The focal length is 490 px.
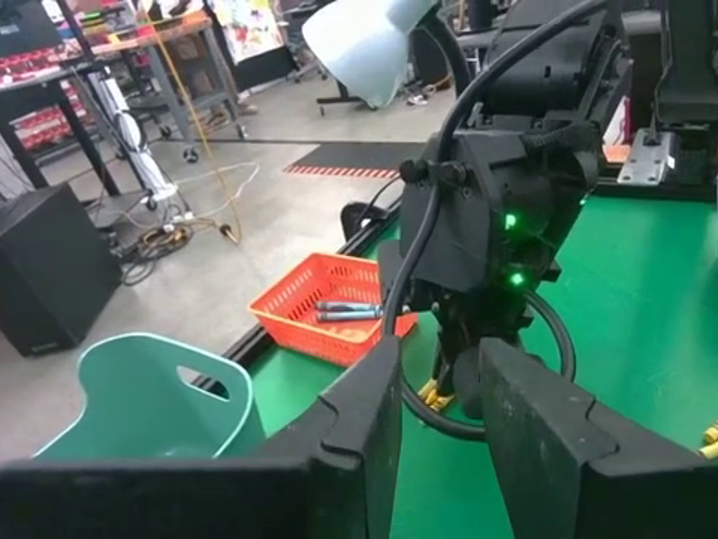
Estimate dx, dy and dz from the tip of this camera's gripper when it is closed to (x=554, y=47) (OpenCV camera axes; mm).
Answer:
(86, -140, 145)

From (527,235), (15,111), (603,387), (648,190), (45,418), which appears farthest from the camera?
(15,111)

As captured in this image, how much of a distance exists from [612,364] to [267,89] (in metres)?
6.016

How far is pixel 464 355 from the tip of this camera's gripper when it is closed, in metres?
0.198

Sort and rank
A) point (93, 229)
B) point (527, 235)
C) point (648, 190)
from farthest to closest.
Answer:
point (93, 229) → point (648, 190) → point (527, 235)

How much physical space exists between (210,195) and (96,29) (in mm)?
1595

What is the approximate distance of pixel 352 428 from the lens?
0.065m

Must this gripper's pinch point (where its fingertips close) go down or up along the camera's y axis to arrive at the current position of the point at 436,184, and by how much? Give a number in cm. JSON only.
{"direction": "up", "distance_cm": 6.1}

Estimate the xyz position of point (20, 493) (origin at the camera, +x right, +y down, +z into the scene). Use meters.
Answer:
(-0.025, 0.017, 0.037)

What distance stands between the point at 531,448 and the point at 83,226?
277.5 centimetres

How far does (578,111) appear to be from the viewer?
24.8 cm

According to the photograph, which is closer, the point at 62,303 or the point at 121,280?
the point at 62,303

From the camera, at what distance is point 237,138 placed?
4509mm

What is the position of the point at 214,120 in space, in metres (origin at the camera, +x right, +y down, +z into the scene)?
(-1.415, -1.470, 4.914)

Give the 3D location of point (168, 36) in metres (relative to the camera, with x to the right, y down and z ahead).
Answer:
(-1.405, -1.724, 3.703)

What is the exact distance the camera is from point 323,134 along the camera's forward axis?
4.024 meters

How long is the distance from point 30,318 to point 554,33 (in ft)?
7.984

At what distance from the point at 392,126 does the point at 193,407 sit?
3.603 meters

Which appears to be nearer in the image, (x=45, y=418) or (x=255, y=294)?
(x=45, y=418)

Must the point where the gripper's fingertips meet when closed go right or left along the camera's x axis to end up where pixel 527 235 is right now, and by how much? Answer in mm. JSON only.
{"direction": "right", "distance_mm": 67}

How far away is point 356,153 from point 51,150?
7.592ft

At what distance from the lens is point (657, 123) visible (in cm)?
53.4

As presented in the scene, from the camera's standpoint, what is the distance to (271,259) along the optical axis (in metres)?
2.493

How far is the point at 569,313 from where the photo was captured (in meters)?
0.455

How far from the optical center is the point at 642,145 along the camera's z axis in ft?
2.153

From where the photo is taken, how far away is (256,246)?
104.33 inches
